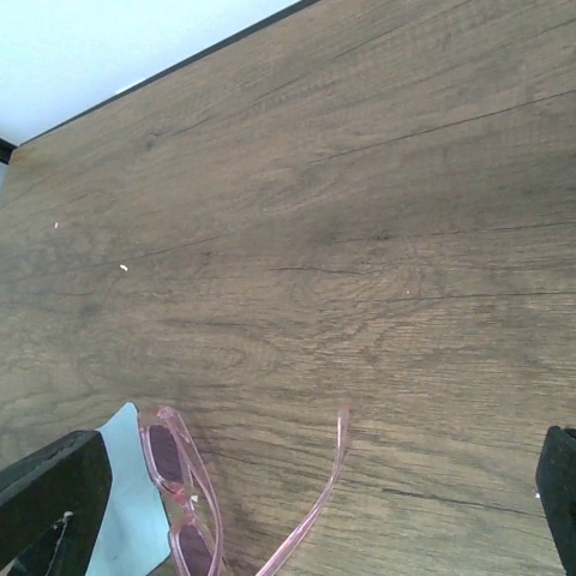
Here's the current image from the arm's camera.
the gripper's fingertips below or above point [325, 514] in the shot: Above.
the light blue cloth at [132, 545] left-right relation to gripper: Left.
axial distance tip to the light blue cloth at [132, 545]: 17 centimetres.
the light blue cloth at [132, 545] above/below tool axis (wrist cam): Down 26 centimetres.
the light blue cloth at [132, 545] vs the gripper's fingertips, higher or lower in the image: Lower.
